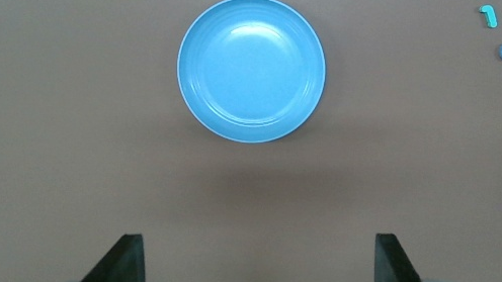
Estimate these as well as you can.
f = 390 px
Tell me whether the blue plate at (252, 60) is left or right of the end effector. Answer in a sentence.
The blue plate at (252, 60) is positioned to the gripper's left.
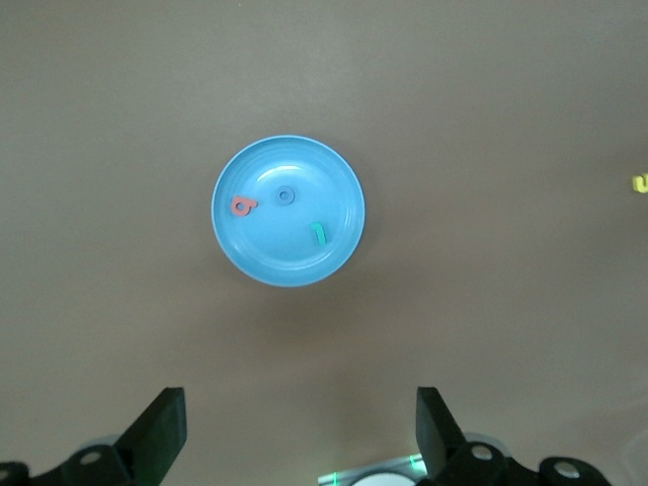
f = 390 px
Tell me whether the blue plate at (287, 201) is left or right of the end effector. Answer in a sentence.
The blue plate at (287, 201) is positioned to the gripper's left.
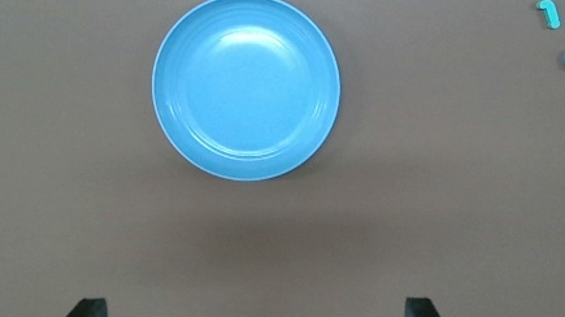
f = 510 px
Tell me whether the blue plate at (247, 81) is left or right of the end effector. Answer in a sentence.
The blue plate at (247, 81) is positioned to the gripper's left.
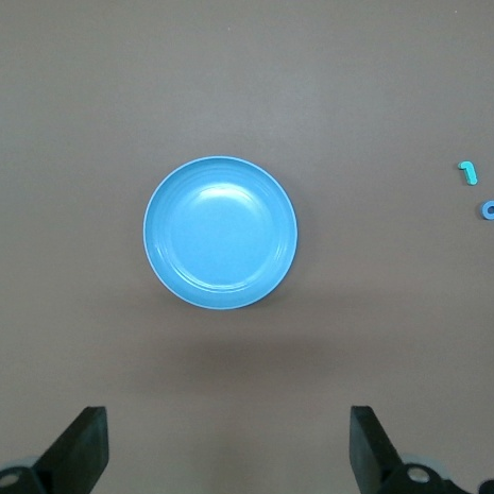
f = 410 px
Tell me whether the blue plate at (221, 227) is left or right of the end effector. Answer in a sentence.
The blue plate at (221, 227) is positioned to the gripper's left.
